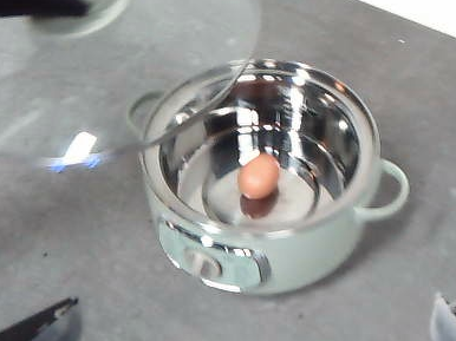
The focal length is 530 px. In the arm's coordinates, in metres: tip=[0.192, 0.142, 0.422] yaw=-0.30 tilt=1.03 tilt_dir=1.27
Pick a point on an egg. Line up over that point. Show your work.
Egg: pixel (260, 178)
Going straight down, the gripper lands: below the image
Error right in the image ~ -0.002 m
Error up in the image ~ 0.317 m
Image right, in the arm's axes = (cos(yaw), sin(yaw)) = (cos(-0.30), sin(-0.30)) = (0.955, -0.296)
Image up, in the arm's axes = (-sin(yaw), cos(yaw)) = (0.296, 0.955)
Move = error right * image right + error up * image up = -0.002 * (0.955, -0.296) + 0.317 * (0.296, 0.955) = (0.092, 0.303) m
New position = tip + move = (0.192, 0.142) + (0.092, 0.303) = (0.284, 0.445) m
Length of the move = sqrt(0.092**2 + 0.303**2) = 0.317 m
Lined up before the move (within 0.02 m)? 0.317 >= 0.02, so no
